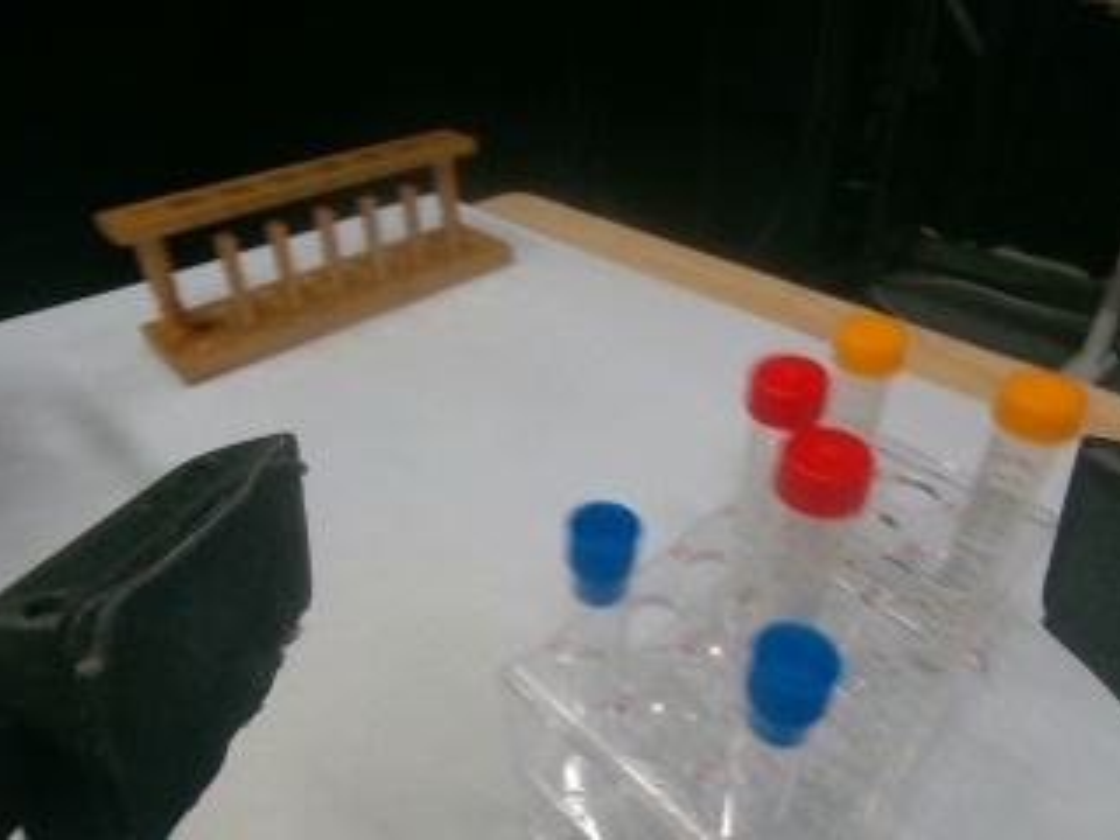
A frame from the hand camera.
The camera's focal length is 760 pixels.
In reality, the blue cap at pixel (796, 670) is 0.014m wide.
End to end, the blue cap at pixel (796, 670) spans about 0.021m.
